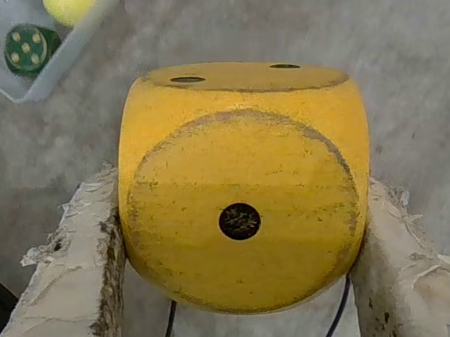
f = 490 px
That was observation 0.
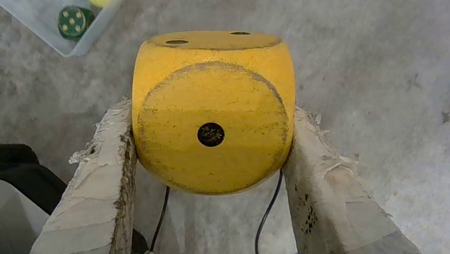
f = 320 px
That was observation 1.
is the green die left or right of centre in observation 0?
left
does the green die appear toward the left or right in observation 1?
left
